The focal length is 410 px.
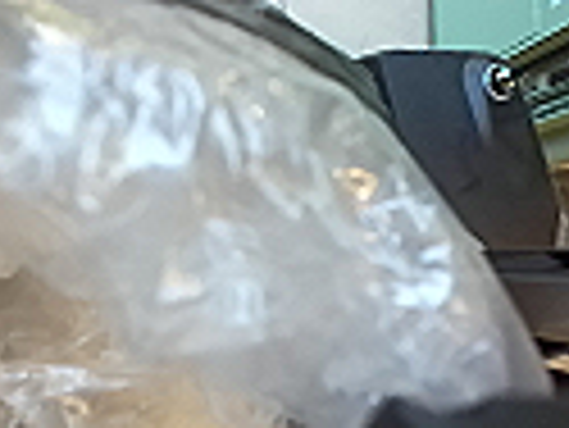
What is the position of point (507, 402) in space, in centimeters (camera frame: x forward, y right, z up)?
(8.1, 4.2, -3.6)

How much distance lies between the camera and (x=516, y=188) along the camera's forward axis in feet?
1.925

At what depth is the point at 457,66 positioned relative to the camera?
0.582 m

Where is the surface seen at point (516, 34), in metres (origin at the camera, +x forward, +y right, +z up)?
(0.944, 0.511, 0.398)

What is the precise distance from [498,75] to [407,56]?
0.141m

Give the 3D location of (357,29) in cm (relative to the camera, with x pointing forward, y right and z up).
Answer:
(88.9, 15.4, 39.3)

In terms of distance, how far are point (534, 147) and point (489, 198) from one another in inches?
4.49

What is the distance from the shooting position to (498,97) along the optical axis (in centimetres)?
59.3

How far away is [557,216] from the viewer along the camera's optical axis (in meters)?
0.602

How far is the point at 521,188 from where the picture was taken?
1.932 ft

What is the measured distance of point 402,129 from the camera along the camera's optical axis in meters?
0.550

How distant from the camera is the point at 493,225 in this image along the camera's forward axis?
22.14 inches

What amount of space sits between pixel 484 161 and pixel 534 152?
0.088 m

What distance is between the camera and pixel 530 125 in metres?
0.608

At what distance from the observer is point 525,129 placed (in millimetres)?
606
